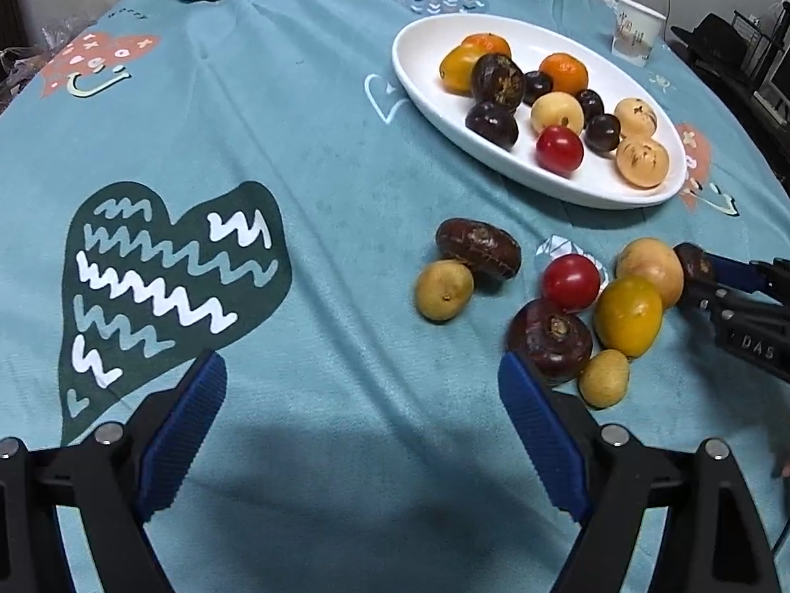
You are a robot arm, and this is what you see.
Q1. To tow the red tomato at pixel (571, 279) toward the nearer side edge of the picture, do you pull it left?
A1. no

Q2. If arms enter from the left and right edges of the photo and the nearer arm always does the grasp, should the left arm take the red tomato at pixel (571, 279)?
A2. no

